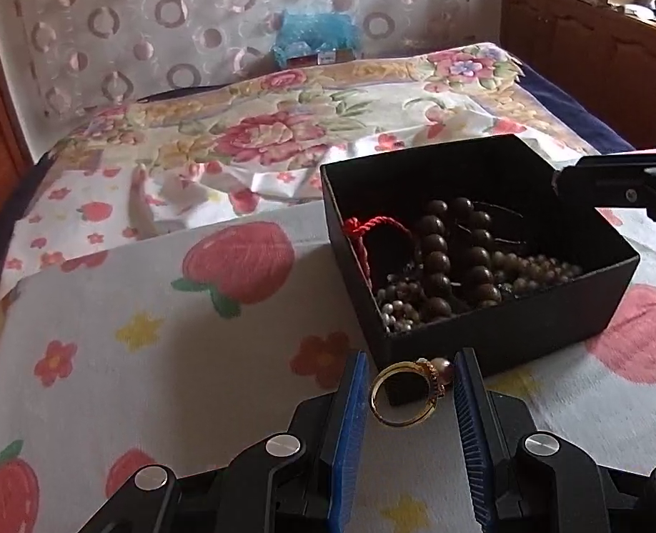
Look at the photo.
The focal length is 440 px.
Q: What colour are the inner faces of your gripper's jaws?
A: Blue
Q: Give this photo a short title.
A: Ring Between Gripper Jaws
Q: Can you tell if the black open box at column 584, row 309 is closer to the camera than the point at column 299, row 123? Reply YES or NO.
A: YES.
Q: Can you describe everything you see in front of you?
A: My two gripper jaws are on either side of a ring with a round bead on it, just in front of an open box holding strings of beads and a twisted cord. The box sits on a cloth printed with fruit, flowers and stars, with a floral fabric further back. Behind that are a wall patterned with circles, a bright plastic-looking bundle and some wooden furniture.
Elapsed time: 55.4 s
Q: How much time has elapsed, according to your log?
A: The elapsed time is 55.4 s.
